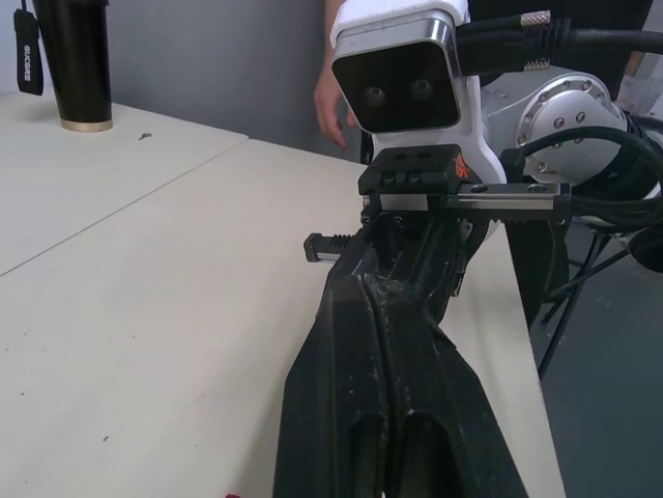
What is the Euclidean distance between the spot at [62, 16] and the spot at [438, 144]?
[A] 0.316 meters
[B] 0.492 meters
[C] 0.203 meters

B

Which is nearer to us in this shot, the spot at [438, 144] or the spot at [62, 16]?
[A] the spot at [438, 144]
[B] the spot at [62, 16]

A

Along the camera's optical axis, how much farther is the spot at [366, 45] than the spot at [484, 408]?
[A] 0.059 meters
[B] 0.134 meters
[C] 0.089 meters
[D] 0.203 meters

A

